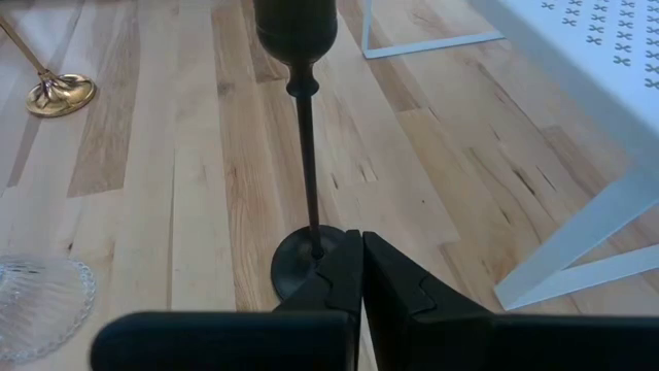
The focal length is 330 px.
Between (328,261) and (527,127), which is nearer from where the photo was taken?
(328,261)

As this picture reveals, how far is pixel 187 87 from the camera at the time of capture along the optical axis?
1.203ft

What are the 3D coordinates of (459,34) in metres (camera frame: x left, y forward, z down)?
(-0.166, 0.427, -0.197)

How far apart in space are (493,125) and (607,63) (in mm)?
203

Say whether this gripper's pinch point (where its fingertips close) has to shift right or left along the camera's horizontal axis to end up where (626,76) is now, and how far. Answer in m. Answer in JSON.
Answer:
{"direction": "right", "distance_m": 0.104}

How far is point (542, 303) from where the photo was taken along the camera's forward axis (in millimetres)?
227

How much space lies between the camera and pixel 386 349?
73 mm

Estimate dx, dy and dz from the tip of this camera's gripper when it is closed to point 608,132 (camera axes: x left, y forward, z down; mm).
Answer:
(-95, 17, -40)

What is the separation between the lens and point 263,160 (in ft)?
0.998

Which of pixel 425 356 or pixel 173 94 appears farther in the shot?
pixel 173 94

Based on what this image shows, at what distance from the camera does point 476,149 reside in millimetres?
311

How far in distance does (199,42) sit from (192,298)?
327mm

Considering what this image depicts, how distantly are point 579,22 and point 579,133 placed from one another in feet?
0.701

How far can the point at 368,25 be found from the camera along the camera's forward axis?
1.233 ft

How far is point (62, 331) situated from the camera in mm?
217

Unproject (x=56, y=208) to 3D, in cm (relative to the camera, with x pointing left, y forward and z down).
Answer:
(22.6, 27.3, 1.7)

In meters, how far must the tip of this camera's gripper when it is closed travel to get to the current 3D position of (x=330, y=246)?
0.128

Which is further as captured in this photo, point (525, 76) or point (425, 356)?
point (525, 76)

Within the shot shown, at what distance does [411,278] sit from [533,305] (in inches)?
8.13

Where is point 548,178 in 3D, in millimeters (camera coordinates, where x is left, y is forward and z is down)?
(-191, 291, -8)

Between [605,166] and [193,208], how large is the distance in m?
0.363

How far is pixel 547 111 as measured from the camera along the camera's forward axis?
0.341 metres

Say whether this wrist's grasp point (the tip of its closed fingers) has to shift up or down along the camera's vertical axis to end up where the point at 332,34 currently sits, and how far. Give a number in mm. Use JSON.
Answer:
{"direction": "up", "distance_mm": 63}

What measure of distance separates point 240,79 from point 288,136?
0.354 feet

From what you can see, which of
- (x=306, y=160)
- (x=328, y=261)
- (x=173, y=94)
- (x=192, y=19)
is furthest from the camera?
(x=192, y=19)

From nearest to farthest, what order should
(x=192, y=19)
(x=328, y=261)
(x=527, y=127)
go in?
1. (x=328, y=261)
2. (x=527, y=127)
3. (x=192, y=19)

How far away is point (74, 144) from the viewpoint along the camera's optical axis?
0.315 meters
